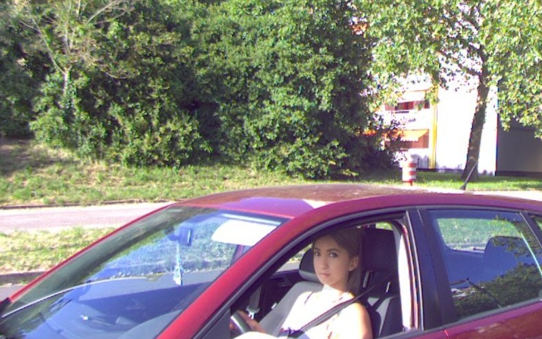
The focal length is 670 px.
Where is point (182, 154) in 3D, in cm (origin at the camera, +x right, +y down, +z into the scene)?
(-263, -44, 2096)

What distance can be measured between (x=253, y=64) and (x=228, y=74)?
971 millimetres

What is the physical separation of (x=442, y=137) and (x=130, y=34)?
1229 inches

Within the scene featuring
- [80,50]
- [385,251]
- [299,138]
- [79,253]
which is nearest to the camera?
[79,253]

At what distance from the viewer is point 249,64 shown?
22598mm

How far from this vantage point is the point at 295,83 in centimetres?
2272

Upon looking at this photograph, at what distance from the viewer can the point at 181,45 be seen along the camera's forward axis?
22261 mm

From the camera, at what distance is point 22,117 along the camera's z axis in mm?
20450

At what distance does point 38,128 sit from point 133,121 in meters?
2.59

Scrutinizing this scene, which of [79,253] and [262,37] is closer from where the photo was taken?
[79,253]

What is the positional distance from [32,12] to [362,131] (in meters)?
11.3

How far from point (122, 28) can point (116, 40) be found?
108 cm

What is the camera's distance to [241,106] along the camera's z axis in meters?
21.8

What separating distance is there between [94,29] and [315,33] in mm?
7330

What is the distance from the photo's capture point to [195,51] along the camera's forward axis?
2254 centimetres

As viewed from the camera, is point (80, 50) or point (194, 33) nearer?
point (80, 50)

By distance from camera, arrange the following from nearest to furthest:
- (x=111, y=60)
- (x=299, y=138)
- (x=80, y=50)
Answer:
(x=80, y=50) < (x=111, y=60) < (x=299, y=138)

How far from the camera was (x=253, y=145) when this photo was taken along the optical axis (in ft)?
73.7

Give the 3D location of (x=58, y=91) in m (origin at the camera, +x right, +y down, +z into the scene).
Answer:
(-6.03, -2.16, 20.25)

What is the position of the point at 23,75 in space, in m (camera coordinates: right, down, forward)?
(-7.00, -2.59, 20.30)

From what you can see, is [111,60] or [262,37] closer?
[111,60]

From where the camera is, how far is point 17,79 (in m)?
20.6

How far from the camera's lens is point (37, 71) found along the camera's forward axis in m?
21.2
